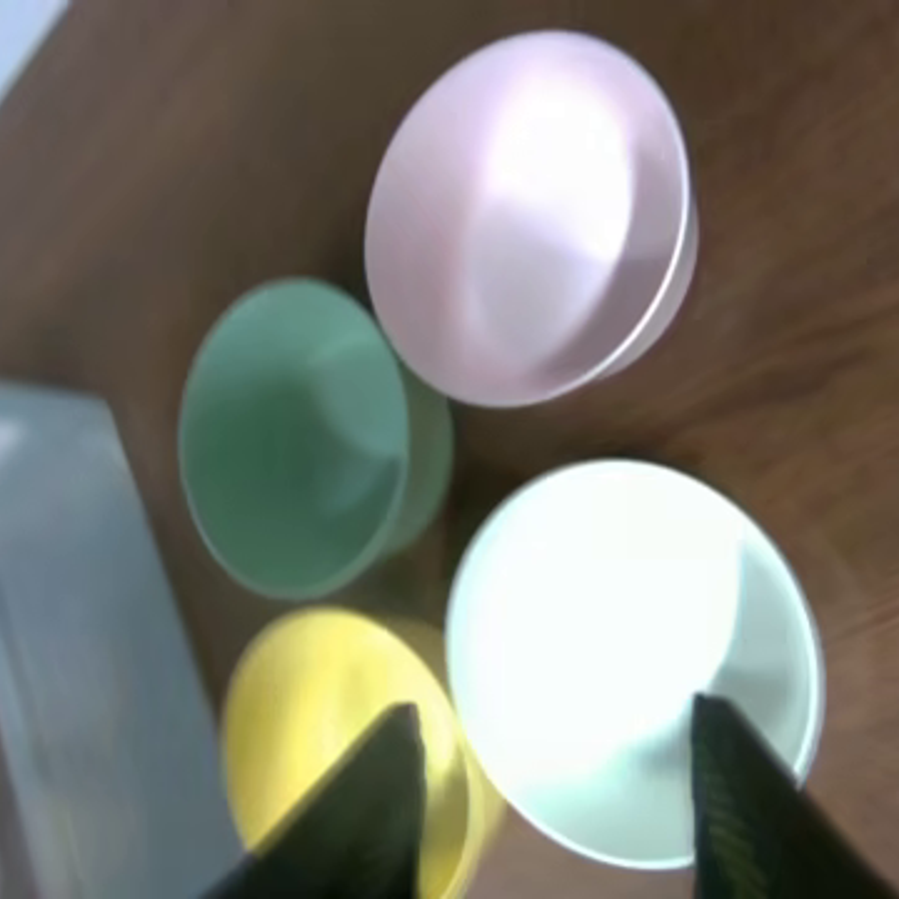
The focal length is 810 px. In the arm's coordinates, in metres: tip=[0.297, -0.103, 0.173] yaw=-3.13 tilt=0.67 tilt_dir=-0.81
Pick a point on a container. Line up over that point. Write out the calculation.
Container: at (16, 610)
Going straight down, the gripper lands at: (817, 580)
Gap right in the picture ≈ -0.303 m
Gap up in the picture ≈ -0.025 m
Picture right, in the arm's axes = (cos(yaw), sin(yaw)) = (cos(-3.13), sin(-3.13)) = (-1.000, -0.012)
Picture up, in the arm's axes = (-sin(yaw), cos(yaw)) = (0.012, -1.000)
Move = gap right × picture right + gap up × picture up = -0.303 × (-1.000, -0.012) + (-0.025) × (0.012, -1.000) = (0.303, 0.029) m
New position = tip + move = (0.297, -0.103) + (0.303, 0.029) = (0.600, -0.074) m
Distance to move = √(0.303² + 0.029²) = 0.304 m
Lined up to begin with (within 0.02 m)? 0.304 ≥ 0.02, so no
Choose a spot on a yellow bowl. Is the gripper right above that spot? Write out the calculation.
Yellow bowl: at (333, 665)
Going straight down, the gripper lands at: (817, 580)
Gap right in the picture ≈ -0.170 m
Gap up in the picture ≈ -0.040 m
Picture right, in the arm's axes = (cos(yaw), sin(yaw)) = (cos(-3.13), sin(-3.13)) = (-1.000, -0.012)
Picture up, in the arm's axes = (-sin(yaw), cos(yaw)) = (0.012, -1.000)
Move = gap right × picture right + gap up × picture up = -0.170 × (-1.000, -0.012) + (-0.040) × (0.012, -1.000) = (0.170, 0.042) m
New position = tip + move = (0.297, -0.103) + (0.170, 0.042) = (0.467, -0.061) m
Distance to move = √(0.170² + 0.042²) = 0.175 m
Lined up (within 0.02 m)? 0.175 ≥ 0.02, so no
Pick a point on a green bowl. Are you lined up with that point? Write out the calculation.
Green bowl: at (315, 428)
Going straight down, the gripper lands at: (817, 580)
Gap right in the picture ≈ -0.212 m
Gap up in the picture ≈ 0.052 m
Picture right, in the arm's axes = (cos(yaw), sin(yaw)) = (cos(-3.13), sin(-3.13)) = (-1.000, -0.012)
Picture up, in the arm's axes = (-sin(yaw), cos(yaw)) = (0.012, -1.000)
Move = gap right × picture right + gap up × picture up = -0.212 × (-1.000, -0.012) + 0.052 × (0.012, -1.000) = (0.213, -0.049) m
New position = tip + move = (0.297, -0.103) + (0.213, -0.049) = (0.510, -0.152) m
Distance to move = √(0.213² + (-0.049)²) = 0.219 m
Lined up (within 0.02 m)? 0.219 ≥ 0.02, so no
